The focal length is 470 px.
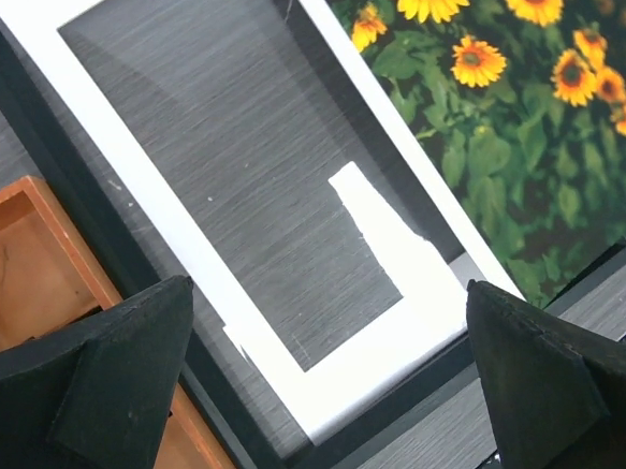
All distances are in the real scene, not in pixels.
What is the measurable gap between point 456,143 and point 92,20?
28.0 centimetres

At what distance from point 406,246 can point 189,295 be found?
0.235 metres

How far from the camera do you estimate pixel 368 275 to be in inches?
13.91

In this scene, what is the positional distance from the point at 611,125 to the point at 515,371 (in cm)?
33.4

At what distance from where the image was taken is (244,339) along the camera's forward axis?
1.125 ft

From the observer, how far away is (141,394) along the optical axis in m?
0.112

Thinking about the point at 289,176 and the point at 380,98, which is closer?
the point at 380,98

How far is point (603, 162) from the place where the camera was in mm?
345

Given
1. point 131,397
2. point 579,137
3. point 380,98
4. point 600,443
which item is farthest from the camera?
point 579,137

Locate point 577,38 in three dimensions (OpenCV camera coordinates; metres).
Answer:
(0.214, -0.159, 0.361)

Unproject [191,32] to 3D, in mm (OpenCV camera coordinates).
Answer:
(-91, -152, 351)

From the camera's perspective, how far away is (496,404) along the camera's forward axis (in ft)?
0.390

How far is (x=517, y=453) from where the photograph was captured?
0.347 ft

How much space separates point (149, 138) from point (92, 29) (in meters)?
0.091

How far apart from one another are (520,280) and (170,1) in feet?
1.076

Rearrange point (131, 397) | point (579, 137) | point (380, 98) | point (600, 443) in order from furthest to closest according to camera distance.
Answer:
point (579, 137)
point (380, 98)
point (131, 397)
point (600, 443)

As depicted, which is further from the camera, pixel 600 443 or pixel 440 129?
pixel 440 129

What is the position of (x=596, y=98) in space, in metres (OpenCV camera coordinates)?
(0.226, -0.108, 0.355)

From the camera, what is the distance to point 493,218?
320 mm

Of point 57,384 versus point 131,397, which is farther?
point 131,397

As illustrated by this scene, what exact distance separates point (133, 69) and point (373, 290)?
24.2 centimetres

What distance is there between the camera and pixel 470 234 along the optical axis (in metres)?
0.314

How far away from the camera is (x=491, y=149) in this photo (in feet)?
1.073
